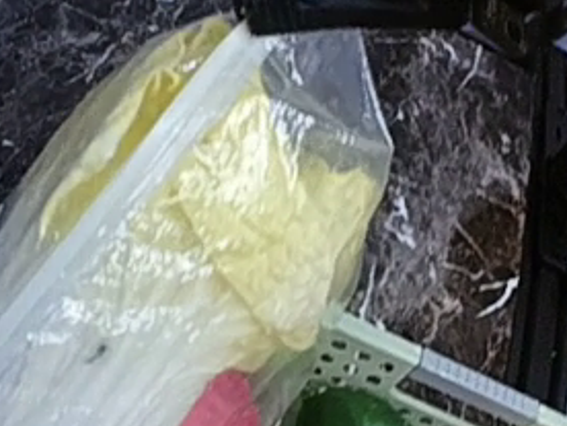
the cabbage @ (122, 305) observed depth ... 20.0 centimetres.
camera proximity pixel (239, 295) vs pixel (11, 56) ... Pixel (239, 295).
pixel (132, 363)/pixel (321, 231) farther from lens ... Pixel (321, 231).
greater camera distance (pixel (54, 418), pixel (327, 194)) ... Pixel (327, 194).
